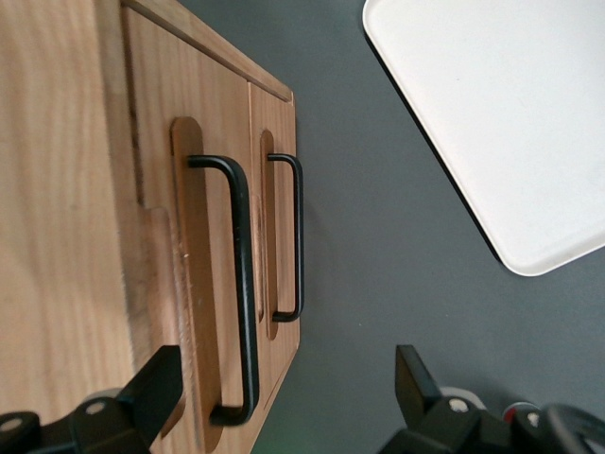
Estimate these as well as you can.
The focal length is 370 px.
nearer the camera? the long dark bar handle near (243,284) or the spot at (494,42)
The long dark bar handle near (243,284).

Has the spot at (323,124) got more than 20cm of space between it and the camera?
Yes.

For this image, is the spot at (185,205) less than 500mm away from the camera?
Yes.

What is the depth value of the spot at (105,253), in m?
~0.159m.

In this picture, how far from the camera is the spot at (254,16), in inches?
~17.7in.

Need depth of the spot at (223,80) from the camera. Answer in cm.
~25.8cm.

